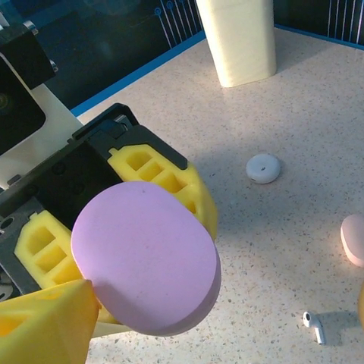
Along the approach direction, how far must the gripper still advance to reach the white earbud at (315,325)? 135 mm.
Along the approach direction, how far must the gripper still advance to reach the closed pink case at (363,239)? 195 mm.
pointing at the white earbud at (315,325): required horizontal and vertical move 90 mm to the right and 185 mm down.
